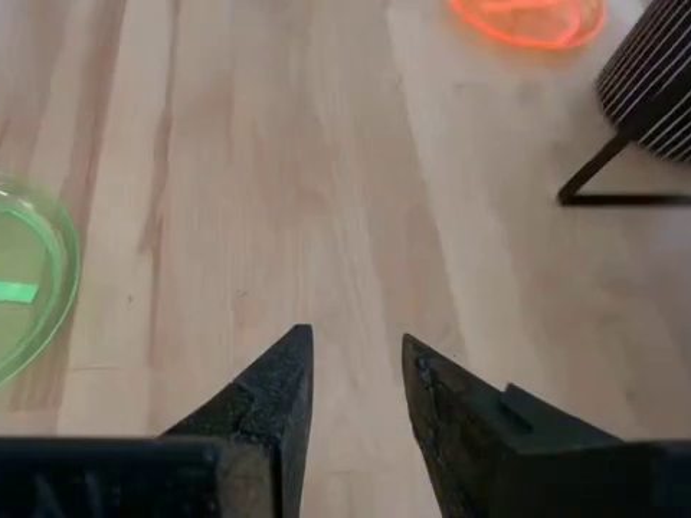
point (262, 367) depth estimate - 3.2 inches.
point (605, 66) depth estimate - 16.5 inches.
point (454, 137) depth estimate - 14.6 inches.
